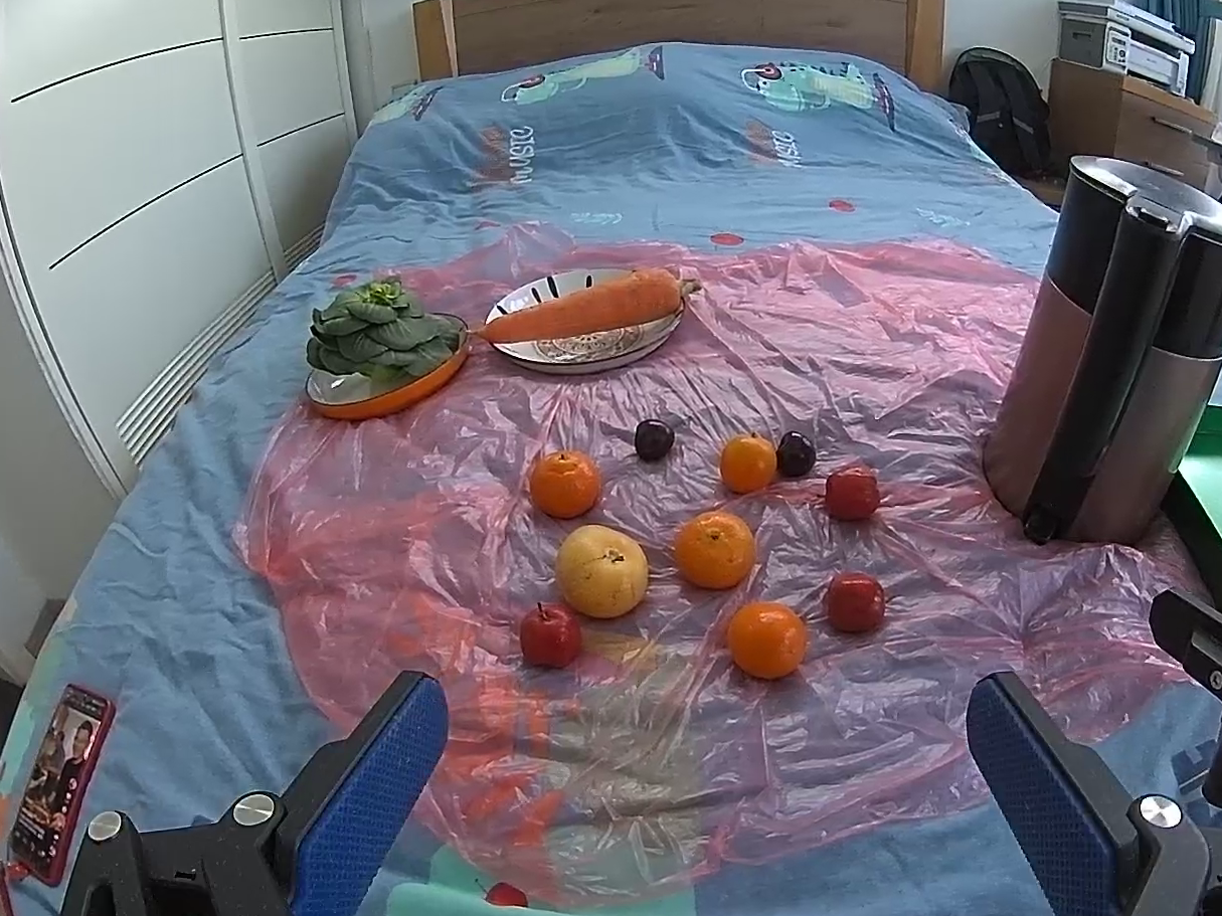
The orange dish located at (390,400) is placed, relative to the yellow pear, to the left in this shot.
To reach the plate located at (584,350), the orange dish located at (390,400) would have to move horizontally in the image, toward the right.
The way the yellow pear must go, vertically in the frame, to land at the plate located at (584,350) is up.
